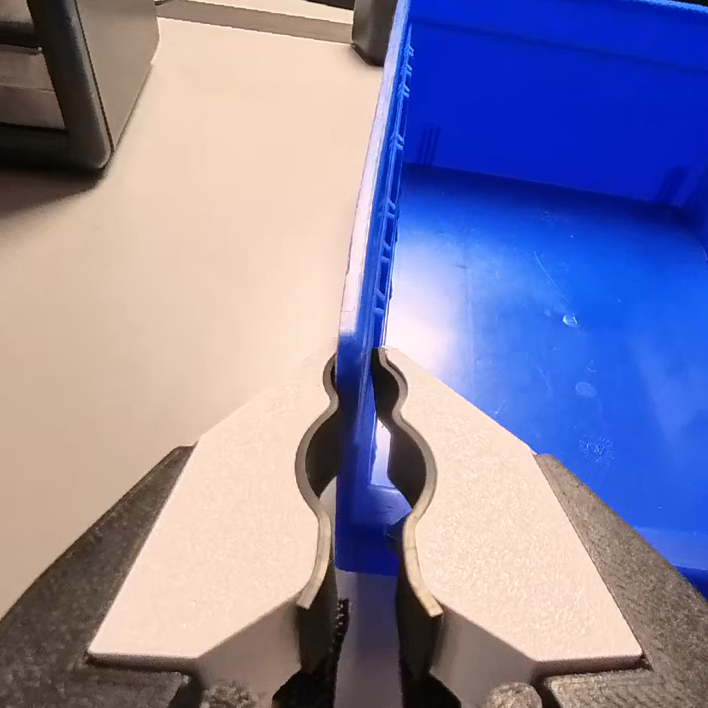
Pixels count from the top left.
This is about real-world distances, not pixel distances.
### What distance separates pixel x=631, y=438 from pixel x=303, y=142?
26.7 centimetres

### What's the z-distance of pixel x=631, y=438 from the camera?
22.7 centimetres

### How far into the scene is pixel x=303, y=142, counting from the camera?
37.0 centimetres

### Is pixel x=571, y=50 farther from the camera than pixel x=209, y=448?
Yes

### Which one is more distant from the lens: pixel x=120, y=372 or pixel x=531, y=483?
Pixel x=120, y=372

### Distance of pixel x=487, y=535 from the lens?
7.8 centimetres

